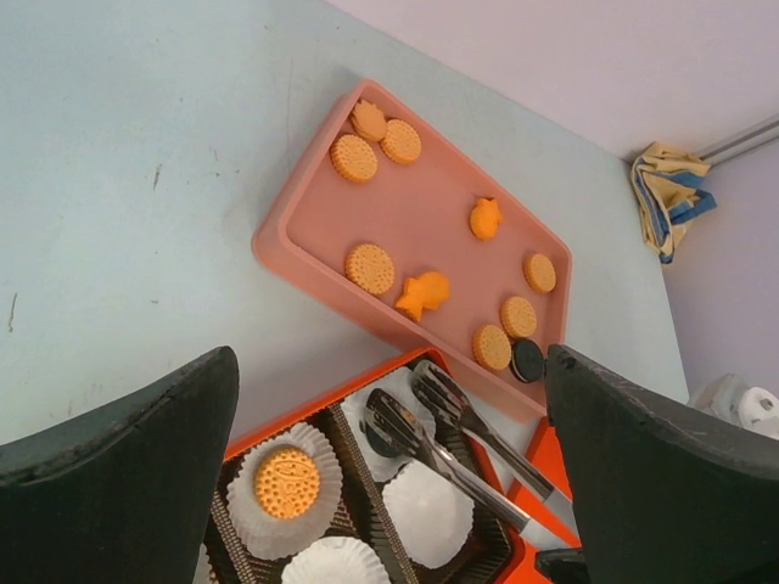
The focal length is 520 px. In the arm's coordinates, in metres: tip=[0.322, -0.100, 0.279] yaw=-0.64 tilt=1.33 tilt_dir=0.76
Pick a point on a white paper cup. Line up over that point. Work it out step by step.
White paper cup: at (276, 538)
Where the gripper would land: (161, 445)
Error right in the picture ≈ 0.085 m
Error up in the picture ≈ -0.059 m
Picture right, in the arm's axes = (cos(yaw), sin(yaw)) = (cos(-0.64), sin(-0.64)) = (0.802, -0.597)
Picture up, in the arm's axes = (-sin(yaw), cos(yaw)) = (0.597, 0.802)
Move = error right · picture right + error up · picture up = 0.085 · (0.802, -0.597) + (-0.059) · (0.597, 0.802) = (0.033, -0.098) m
Target = tip + move = (0.322, -0.100) + (0.033, -0.098) = (0.355, -0.198) m
Length of the move = √(0.033² + (-0.098)²) = 0.103 m
Lined up before the move (within 0.02 m)? 0.103 ≥ 0.02, so no
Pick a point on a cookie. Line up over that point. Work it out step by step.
Cookie: at (287, 481)
Where the gripper would land: (161, 445)
Error right in the picture ≈ 0.089 m
Error up in the picture ≈ -0.020 m
Picture right, in the arm's axes = (cos(yaw), sin(yaw)) = (cos(-0.64), sin(-0.64)) = (0.802, -0.597)
Picture up, in the arm's axes = (-sin(yaw), cos(yaw)) = (0.597, 0.802)
Move = error right · picture right + error up · picture up = 0.089 · (0.802, -0.597) + (-0.020) · (0.597, 0.802) = (0.059, -0.069) m
Target = tip + move = (0.322, -0.100) + (0.059, -0.069) = (0.381, -0.169) m
Length of the move = √(0.059² + (-0.069)²) = 0.091 m
Lined up before the move (within 0.02 m)? 0.091 ≥ 0.02, so no
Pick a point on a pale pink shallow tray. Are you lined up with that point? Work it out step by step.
Pale pink shallow tray: at (402, 212)
Where the gripper would land: (161, 445)
Error right in the picture ≈ 0.188 m
Error up in the picture ≈ 0.237 m
Picture right, in the arm's axes = (cos(yaw), sin(yaw)) = (cos(-0.64), sin(-0.64)) = (0.802, -0.597)
Picture up, in the arm's axes = (-sin(yaw), cos(yaw)) = (0.597, 0.802)
Move = error right · picture right + error up · picture up = 0.188 · (0.802, -0.597) + 0.237 · (0.597, 0.802) = (0.292, 0.078) m
Target = tip + move = (0.322, -0.100) + (0.292, 0.078) = (0.614, -0.022) m
Length of the move = √(0.292² + 0.078²) = 0.302 m
Lined up (within 0.02 m)? 0.302 ≥ 0.02, so no
